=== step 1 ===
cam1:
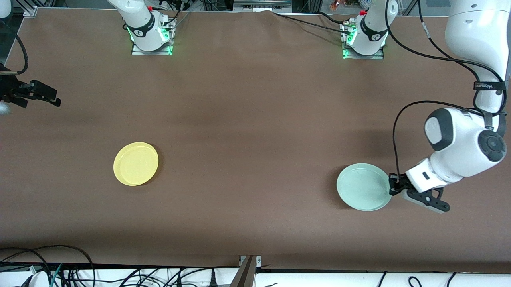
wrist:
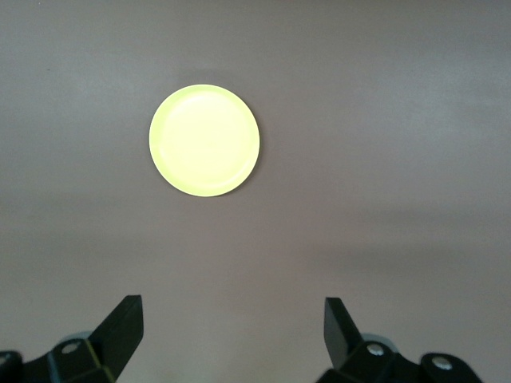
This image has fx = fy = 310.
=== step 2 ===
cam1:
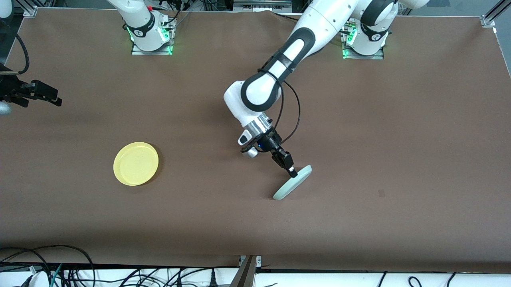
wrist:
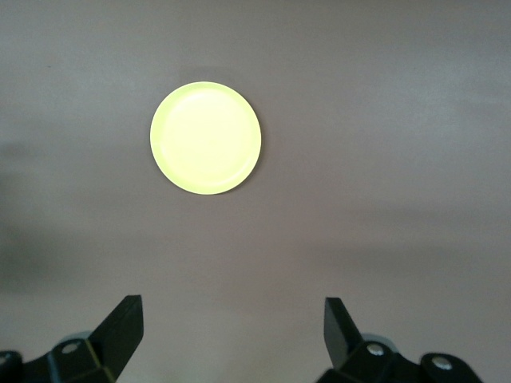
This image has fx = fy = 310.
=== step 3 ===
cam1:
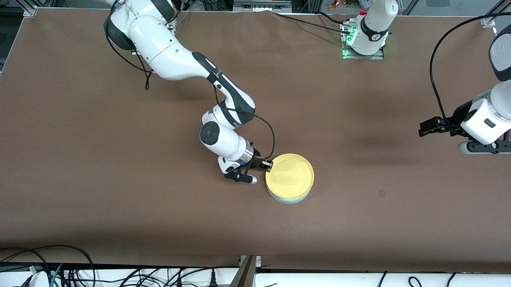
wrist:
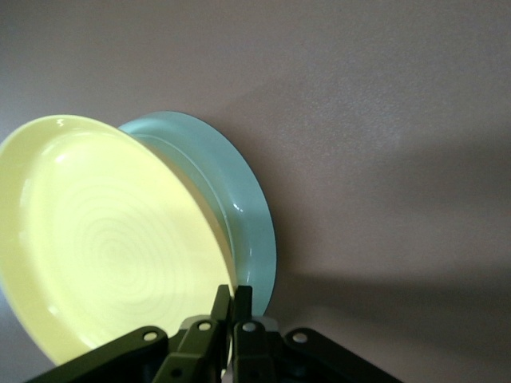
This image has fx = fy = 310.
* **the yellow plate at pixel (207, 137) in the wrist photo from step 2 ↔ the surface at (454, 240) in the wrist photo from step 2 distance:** 0.475 metres
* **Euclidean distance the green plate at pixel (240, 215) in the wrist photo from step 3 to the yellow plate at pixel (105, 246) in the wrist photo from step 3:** 0.098 metres
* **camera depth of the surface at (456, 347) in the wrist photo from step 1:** 0.590 metres
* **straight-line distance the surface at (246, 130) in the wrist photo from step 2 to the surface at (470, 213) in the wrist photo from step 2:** 0.417 metres
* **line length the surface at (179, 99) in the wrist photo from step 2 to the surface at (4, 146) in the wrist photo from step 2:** 0.329 metres
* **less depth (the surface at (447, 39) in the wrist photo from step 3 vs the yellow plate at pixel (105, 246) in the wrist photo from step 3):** the surface at (447, 39) in the wrist photo from step 3
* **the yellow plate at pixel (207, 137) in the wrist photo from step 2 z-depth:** 0.523 metres
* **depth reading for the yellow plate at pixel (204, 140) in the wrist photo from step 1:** 0.526 metres
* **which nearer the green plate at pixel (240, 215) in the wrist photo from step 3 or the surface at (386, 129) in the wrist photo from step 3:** the surface at (386, 129) in the wrist photo from step 3
